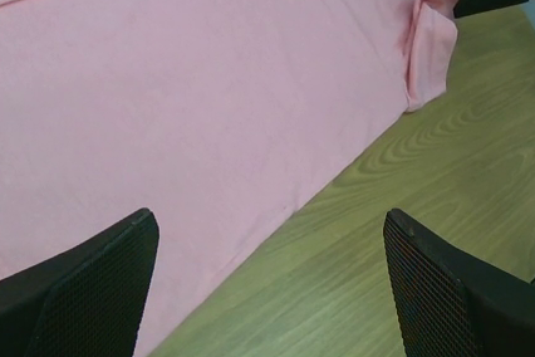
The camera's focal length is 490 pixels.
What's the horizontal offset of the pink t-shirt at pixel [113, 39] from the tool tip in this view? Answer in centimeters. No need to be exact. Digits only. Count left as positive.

13

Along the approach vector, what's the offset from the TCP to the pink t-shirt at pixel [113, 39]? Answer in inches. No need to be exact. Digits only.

9

